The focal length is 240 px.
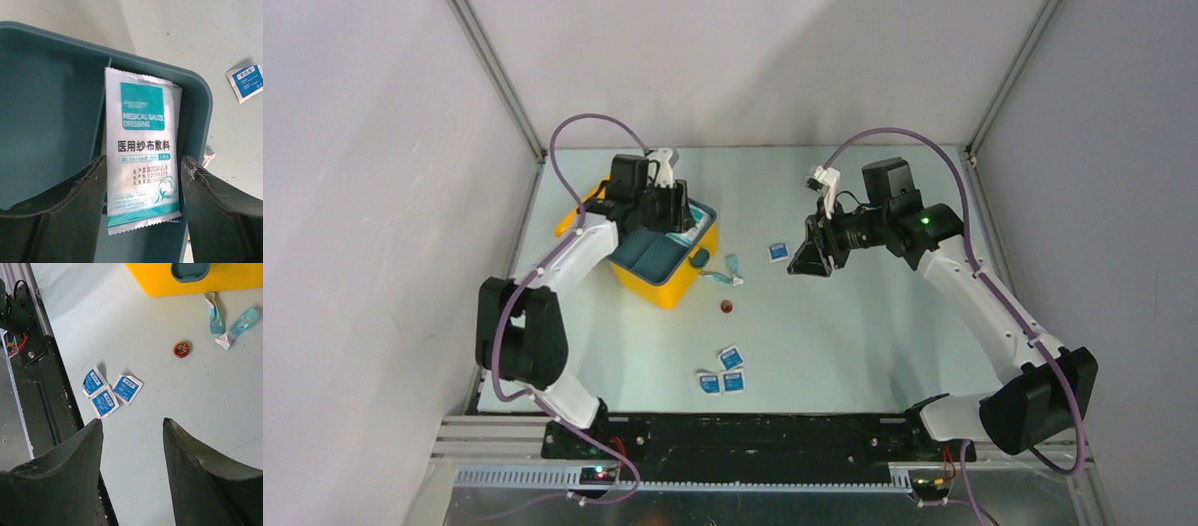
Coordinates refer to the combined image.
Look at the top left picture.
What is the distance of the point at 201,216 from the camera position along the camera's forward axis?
0.299ft

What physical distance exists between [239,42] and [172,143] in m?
0.23

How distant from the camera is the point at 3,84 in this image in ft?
0.52

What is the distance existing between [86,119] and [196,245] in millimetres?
111

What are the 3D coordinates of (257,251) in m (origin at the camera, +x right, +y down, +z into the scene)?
(0.029, 0.028, 0.052)

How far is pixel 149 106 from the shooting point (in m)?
0.17

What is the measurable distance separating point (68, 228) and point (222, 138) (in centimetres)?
27.9

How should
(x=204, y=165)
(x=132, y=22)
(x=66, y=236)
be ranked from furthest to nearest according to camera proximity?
(x=204, y=165), (x=132, y=22), (x=66, y=236)

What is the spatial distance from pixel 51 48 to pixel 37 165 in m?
0.08

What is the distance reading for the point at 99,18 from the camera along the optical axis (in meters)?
0.28

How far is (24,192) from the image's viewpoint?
0.17 metres

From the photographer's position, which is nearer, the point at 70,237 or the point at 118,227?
the point at 70,237

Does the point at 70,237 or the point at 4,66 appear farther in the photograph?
the point at 4,66

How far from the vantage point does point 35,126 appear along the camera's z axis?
0.551 ft

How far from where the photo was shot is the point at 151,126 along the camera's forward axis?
16.6 centimetres

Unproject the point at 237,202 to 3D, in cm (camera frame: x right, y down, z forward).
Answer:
(3.4, 2.3, 7.5)

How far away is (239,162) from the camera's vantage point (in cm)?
32.2

